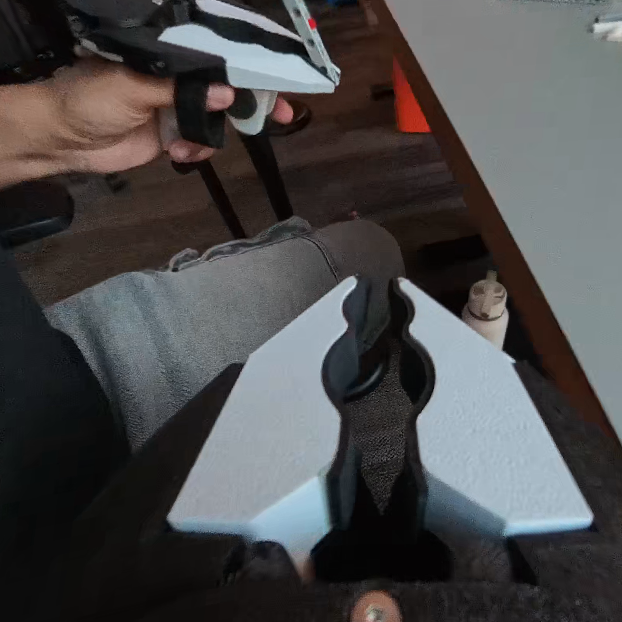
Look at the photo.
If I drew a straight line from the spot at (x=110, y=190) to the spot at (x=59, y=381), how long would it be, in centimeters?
Estimated: 172.1 cm.
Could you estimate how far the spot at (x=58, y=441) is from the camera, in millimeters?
It's 232 mm away.
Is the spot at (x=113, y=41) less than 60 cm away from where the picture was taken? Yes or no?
Yes
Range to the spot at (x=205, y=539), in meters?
Maybe 0.065 m.
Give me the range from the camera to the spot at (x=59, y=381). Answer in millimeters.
About 256 mm from the camera.
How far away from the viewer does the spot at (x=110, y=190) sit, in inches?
The spot at (x=110, y=190) sits about 70.7 in away.
